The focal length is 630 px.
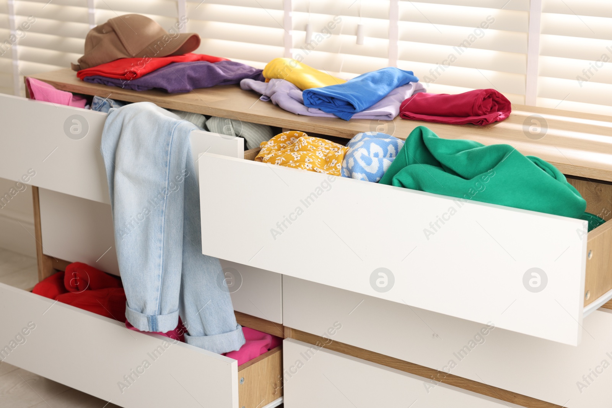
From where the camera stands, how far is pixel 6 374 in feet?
6.21

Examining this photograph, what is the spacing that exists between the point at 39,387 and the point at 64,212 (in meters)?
0.52

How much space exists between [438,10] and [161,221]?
0.90 meters

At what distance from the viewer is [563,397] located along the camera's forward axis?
3.69ft

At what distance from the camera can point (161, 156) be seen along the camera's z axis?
1.27 m

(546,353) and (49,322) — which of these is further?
(49,322)

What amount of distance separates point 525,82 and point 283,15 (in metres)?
0.75

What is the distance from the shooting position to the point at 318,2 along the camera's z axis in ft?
5.99

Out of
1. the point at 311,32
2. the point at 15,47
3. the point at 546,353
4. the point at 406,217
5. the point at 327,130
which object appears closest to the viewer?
the point at 406,217

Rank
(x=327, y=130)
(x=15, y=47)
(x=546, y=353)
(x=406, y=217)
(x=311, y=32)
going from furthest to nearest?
(x=15, y=47), (x=311, y=32), (x=327, y=130), (x=546, y=353), (x=406, y=217)

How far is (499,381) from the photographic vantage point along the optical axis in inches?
46.3

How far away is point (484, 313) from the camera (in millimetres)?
915

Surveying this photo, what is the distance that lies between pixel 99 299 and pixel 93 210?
258 millimetres

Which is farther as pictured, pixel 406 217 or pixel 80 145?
pixel 80 145

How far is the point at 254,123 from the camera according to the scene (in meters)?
1.49

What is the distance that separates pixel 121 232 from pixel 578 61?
1.12 metres

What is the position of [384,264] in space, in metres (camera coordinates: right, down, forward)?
(0.12, 0.09, 0.98)

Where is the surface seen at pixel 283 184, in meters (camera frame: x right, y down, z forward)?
(-0.04, -0.03, 1.05)

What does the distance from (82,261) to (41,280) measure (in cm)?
19

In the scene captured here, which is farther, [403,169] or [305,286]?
[305,286]

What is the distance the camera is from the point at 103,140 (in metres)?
1.34

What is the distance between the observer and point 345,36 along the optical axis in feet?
5.94

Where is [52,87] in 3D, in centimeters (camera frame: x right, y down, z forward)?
(-67, -31, 166)
